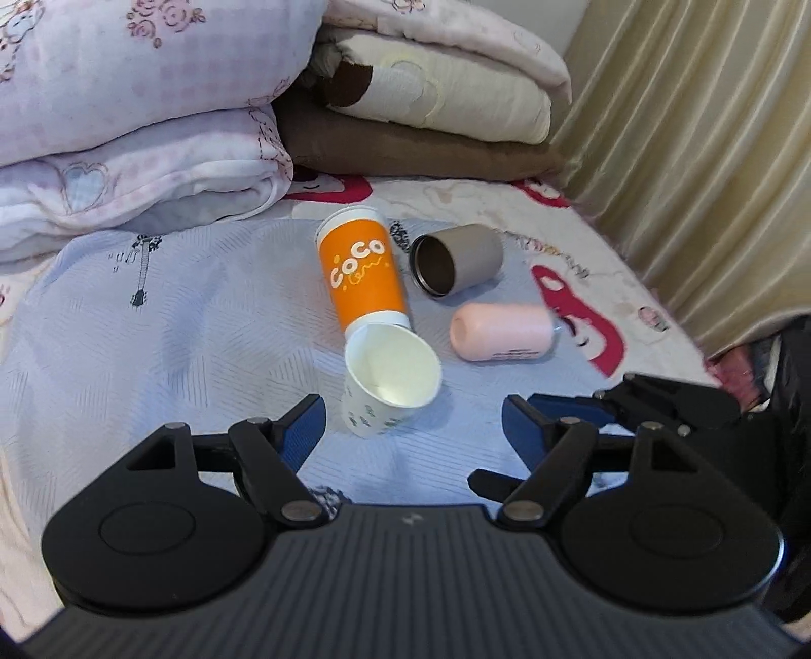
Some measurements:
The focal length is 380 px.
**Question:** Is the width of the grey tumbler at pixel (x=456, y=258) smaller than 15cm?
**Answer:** Yes

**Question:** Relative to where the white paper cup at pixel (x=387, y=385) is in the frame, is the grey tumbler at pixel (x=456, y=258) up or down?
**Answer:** Up

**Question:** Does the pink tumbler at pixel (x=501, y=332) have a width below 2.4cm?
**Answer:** No

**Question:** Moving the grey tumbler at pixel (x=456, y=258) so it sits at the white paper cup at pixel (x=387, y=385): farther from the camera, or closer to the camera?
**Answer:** Closer

